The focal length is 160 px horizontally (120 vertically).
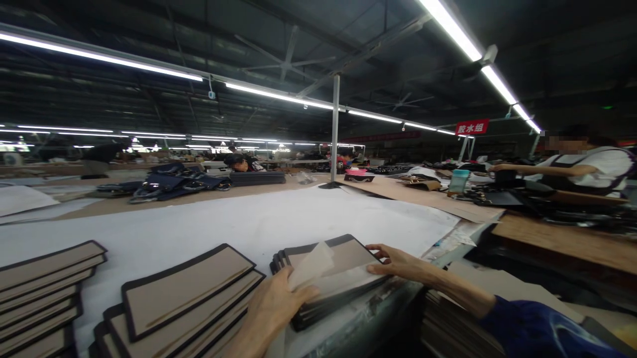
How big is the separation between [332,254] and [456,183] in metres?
1.044

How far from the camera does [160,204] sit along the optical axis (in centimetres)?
81.5

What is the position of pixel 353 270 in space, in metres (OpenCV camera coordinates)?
(0.073, 0.233, 0.303)

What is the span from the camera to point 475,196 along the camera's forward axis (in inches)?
33.12

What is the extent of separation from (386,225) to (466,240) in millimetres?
225

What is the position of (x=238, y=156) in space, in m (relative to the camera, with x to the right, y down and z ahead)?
(-0.881, -0.373, 1.765)

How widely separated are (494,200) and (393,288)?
0.894m

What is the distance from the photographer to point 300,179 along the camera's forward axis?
4.706ft

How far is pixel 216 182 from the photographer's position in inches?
47.24

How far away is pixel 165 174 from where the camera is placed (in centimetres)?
111.7

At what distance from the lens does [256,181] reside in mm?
1368

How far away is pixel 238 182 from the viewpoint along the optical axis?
4.324ft

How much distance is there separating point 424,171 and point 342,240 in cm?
183.9

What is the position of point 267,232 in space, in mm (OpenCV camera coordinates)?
(-163, 229, 518)

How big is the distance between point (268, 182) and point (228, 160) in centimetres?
69.7

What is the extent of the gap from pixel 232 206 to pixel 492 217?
3.808 feet

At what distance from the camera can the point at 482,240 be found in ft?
2.017

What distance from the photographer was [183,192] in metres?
0.986
